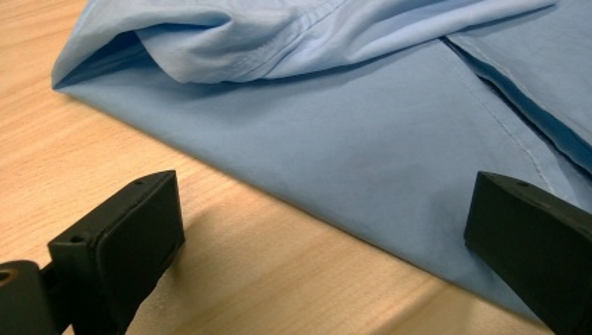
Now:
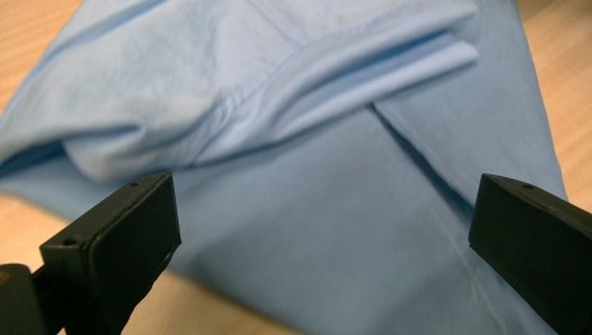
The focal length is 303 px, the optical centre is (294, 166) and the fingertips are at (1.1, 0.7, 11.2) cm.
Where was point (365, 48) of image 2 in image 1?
out of view
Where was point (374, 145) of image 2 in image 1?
[451, 76]
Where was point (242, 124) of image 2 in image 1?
[317, 42]
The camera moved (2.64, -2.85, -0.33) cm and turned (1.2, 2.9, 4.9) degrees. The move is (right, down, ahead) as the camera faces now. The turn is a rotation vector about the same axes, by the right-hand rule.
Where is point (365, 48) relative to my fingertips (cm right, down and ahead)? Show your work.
In image 1: out of view, so can't triangulate
Depth ~ 15.5 cm
Right of the camera = (x - centre x) * depth / focal length = (365 - 294) * 15.5 / 303 = 3.6 cm
Down from the camera = (y - centre y) * depth / focal length = (48 - 166) * 15.5 / 303 = -6.0 cm
From the fingertips = (right, down, depth) - fingertips = (3.6, -6.0, 15.5) - (1.1, 0.7, 11.2) = (2.5, -6.7, 4.3) cm
If I closed now, would that point be between the fingertips? no
